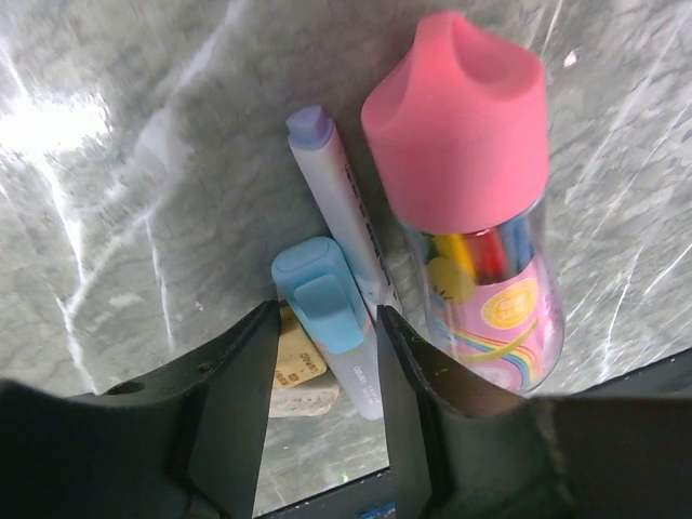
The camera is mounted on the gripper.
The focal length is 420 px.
pixel (231, 17) distance from viewpoint - 3.7 inches
pixel (333, 430) z distance from camera - 9.2 inches
pixel (520, 280) camera depth - 4.7 inches
pixel (436, 80) vs pixel (387, 469) closest - pixel (436, 80)
pixel (470, 98) distance from viewpoint - 3.3 inches
camera-to-pixel (686, 160) distance - 6.9 inches
